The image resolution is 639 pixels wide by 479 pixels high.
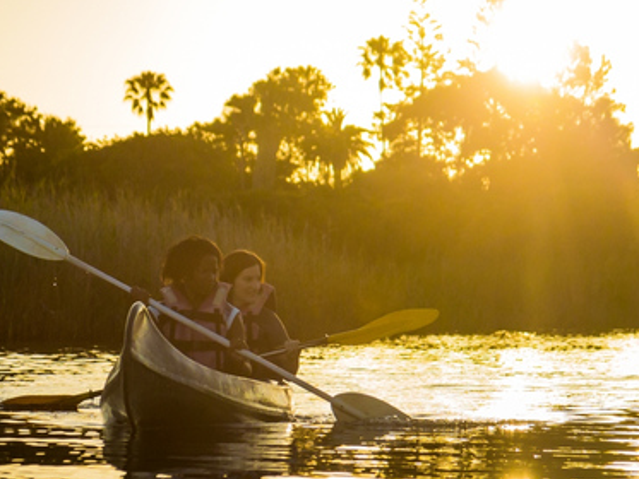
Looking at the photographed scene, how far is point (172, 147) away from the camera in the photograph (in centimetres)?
4583

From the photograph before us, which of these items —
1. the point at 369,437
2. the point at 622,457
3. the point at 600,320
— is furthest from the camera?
the point at 600,320

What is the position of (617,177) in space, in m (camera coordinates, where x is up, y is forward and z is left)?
(2.09, 42.11, -9.89)

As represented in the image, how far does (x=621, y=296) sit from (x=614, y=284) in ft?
1.58

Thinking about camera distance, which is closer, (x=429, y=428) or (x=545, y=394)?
(x=429, y=428)

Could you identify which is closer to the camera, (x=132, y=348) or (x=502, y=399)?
(x=132, y=348)

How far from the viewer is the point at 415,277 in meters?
27.4

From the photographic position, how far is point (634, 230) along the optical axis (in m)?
37.4

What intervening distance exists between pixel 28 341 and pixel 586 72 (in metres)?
38.1

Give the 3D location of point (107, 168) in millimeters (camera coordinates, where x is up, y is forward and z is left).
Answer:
(2412, 44904, 7238)

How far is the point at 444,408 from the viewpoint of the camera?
11398 millimetres

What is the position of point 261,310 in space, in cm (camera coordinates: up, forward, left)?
(-59, 1062, 48)

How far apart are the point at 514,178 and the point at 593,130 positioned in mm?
8371

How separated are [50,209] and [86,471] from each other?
13321 mm

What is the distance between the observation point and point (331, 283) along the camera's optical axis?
22.5m

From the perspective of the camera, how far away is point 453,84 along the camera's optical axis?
49.2 m

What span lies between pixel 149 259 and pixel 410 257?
14.4m

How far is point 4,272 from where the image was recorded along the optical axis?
18.6m

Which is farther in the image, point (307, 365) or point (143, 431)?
point (307, 365)

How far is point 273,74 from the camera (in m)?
69.5

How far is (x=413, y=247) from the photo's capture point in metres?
37.2

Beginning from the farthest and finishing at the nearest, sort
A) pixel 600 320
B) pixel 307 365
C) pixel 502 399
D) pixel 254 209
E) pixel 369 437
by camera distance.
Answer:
pixel 254 209 → pixel 600 320 → pixel 307 365 → pixel 502 399 → pixel 369 437

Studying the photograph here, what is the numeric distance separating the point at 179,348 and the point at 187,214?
12230mm
